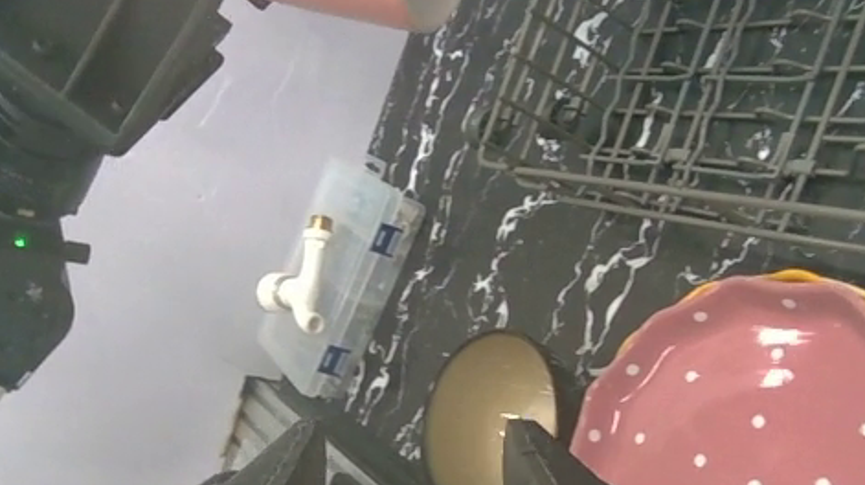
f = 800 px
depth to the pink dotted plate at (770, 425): 36.8cm.
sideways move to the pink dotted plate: 16.4cm to the right.
